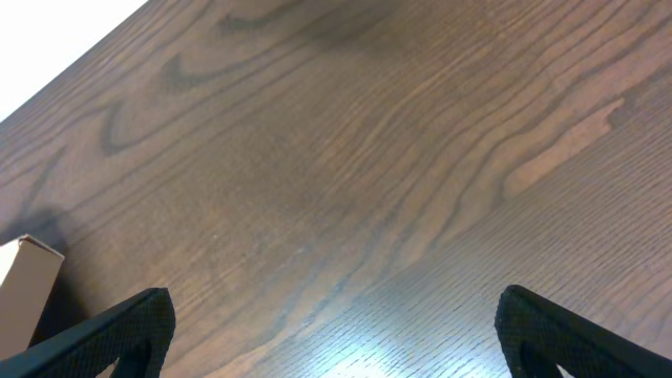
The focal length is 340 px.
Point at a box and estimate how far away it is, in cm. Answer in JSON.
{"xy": [32, 261], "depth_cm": 30.5}
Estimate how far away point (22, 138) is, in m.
0.349
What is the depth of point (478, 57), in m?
0.292
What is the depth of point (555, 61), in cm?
28.3
